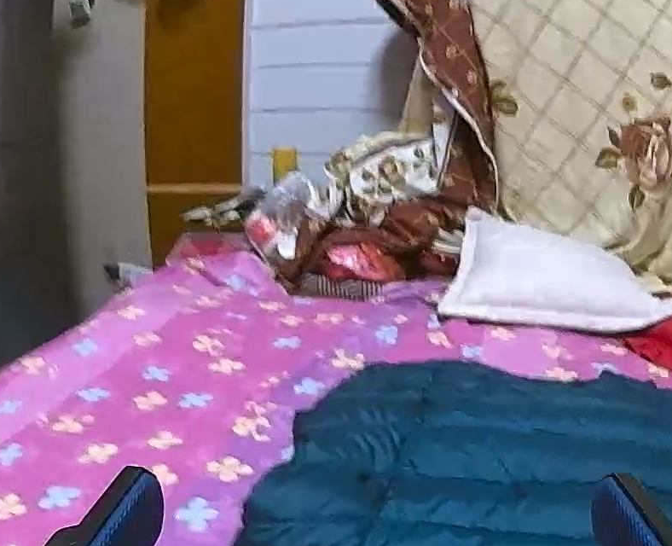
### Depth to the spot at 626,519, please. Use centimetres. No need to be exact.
Close to 9 cm.

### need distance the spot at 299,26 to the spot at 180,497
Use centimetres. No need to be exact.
My estimate is 125 cm.

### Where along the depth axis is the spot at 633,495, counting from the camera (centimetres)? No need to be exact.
It's roughly 9 cm from the lens.

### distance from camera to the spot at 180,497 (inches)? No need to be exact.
Its depth is about 17 in.

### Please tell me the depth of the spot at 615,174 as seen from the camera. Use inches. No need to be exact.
Roughly 41 in from the viewpoint.

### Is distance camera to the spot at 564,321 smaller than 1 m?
Yes

